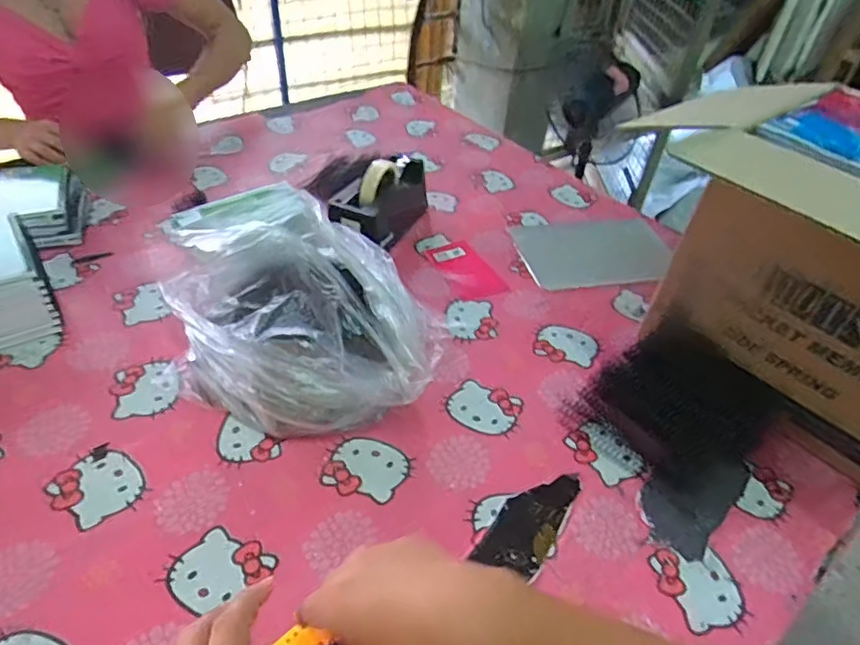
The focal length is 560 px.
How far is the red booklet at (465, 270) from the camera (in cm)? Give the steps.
Opposite edges: (423, 252), (508, 288)
True size ≈ 14.1 cm
Size in pixels = √((508 − 423)² + (288 − 252)²) = 92 px
Distance = focal length × true size / size in pixels = 560 × 14.1 / 92 = 85.8 cm
